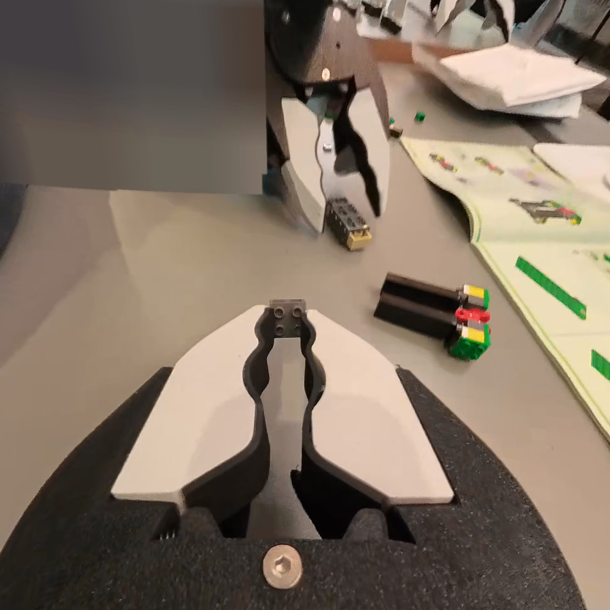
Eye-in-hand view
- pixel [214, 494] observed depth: 0.062 m
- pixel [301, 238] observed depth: 0.272 m
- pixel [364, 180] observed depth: 0.291 m
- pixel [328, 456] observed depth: 0.067 m
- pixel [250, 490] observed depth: 0.069 m
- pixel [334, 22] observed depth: 0.258 m
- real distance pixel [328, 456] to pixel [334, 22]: 0.298 m
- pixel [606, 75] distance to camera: 3.800 m
